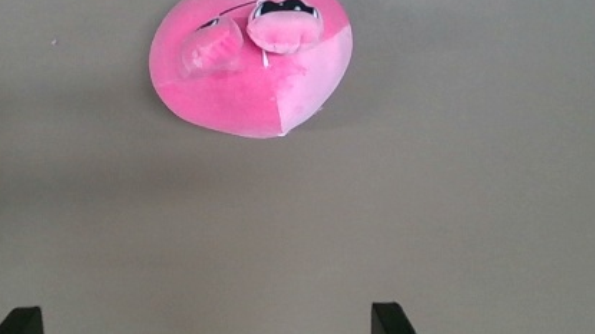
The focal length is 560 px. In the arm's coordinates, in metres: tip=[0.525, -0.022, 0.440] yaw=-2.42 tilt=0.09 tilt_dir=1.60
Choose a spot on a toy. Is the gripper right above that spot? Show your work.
Toy: pixel (250, 53)
Going straight down, the gripper lands at: (250, 114)
Offset right in the image ≈ 0.001 m
Offset up in the image ≈ 0.054 m
Image right, in the arm's axes = (cos(yaw), sin(yaw)) = (cos(-2.42), sin(-2.42)) = (-0.751, -0.661)
Image up, in the arm's axes = (-sin(yaw), cos(yaw)) = (0.661, -0.751)
Move = offset right × image right + offset up × image up = 0.001 × (-0.751, -0.661) + 0.054 × (0.661, -0.751) = (0.035, -0.041) m
Target = tip + move = (0.525, -0.022) + (0.035, -0.041) = (0.560, -0.063) m
Distance to move = √(0.035² + (-0.041)²) = 0.054 m
Lined up (within 0.02 m)? 0.054 ≥ 0.02, so no
